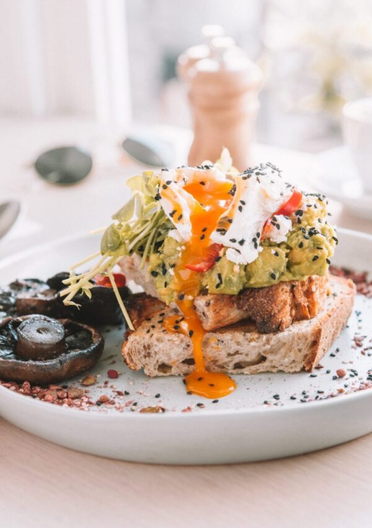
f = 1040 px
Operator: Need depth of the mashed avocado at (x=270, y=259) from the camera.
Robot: Maybe 55.5 cm.
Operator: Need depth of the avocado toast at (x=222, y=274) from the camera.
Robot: Maybe 55.5 cm.
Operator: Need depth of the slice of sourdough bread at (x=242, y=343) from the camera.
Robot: Maybe 56.5 cm.
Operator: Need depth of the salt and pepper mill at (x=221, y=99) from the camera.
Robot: Maybe 79.9 cm.
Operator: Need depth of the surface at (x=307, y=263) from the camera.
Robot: Maybe 56.1 cm.
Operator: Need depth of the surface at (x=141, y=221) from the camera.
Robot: Maybe 58.7 cm.
